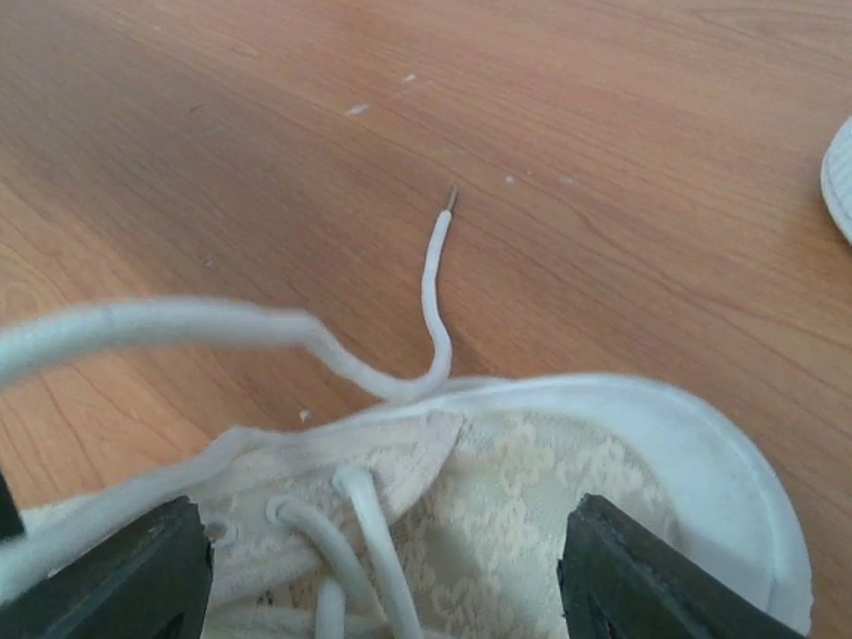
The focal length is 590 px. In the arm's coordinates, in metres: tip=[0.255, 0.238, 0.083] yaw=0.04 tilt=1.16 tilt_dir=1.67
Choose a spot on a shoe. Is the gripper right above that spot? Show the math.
Shoe: pixel (437, 495)
Where the gripper would land: (394, 566)
Error right in the picture ~ 0.008 m
Error up in the picture ~ 0.022 m
Picture right, in the arm's axes = (cos(yaw), sin(yaw)) = (cos(0.04), sin(0.04)) = (0.999, 0.040)
Picture up, in the arm's axes = (-sin(yaw), cos(yaw)) = (-0.040, 0.999)
Move = error right * picture right + error up * picture up = 0.008 * (0.999, 0.040) + 0.022 * (-0.040, 0.999) = (0.007, 0.022) m
Goal = tip + move = (0.255, 0.238) + (0.007, 0.022) = (0.262, 0.260) m
Distance to move = sqrt(0.007**2 + 0.022**2) = 0.023 m
Lined up (within 0.02 m)? 0.023 >= 0.02, so no
